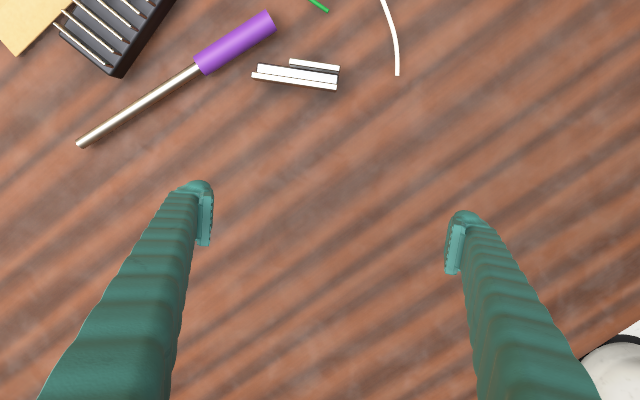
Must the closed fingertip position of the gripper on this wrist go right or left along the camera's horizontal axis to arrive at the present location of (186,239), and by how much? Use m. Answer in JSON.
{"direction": "left", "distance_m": 0.072}

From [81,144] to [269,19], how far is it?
0.897 feet

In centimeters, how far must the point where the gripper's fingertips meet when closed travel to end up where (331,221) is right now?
16.9

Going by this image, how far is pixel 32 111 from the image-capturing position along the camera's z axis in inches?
17.85

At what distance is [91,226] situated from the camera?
1.569 feet

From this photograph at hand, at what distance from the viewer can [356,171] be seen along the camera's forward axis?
45.9cm

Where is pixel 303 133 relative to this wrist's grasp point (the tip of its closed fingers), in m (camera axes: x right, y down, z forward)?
(-0.029, -0.102, 0.150)

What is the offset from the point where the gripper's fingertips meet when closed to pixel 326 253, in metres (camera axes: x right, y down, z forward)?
(0.001, 0.052, 0.176)

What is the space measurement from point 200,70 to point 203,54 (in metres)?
0.019

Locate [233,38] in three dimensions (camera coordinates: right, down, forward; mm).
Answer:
(-98, -184, 409)

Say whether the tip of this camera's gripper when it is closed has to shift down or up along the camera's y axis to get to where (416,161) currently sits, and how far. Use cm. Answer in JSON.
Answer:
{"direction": "up", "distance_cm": 6.8}

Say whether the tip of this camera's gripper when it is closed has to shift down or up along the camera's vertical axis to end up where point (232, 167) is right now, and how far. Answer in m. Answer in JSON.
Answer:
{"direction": "up", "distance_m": 0.060}

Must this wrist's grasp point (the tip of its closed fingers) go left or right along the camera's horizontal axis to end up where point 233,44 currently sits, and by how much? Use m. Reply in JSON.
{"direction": "left", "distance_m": 0.107}

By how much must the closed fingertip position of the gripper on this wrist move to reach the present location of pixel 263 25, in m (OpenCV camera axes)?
(-0.072, -0.216, 0.105)

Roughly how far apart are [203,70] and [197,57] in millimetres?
15

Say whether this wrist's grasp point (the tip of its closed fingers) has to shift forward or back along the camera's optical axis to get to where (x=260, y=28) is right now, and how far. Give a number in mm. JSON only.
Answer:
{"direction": "forward", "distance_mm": 106}

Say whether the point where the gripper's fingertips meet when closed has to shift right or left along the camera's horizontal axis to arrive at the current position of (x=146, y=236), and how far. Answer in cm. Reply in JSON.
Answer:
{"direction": "left", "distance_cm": 8.8}

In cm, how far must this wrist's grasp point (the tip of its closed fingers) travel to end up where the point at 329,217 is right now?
16.8

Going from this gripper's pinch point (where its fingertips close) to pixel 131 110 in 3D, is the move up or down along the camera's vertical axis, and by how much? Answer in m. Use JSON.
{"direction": "up", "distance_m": 0.126}

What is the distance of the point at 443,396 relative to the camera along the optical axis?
513mm
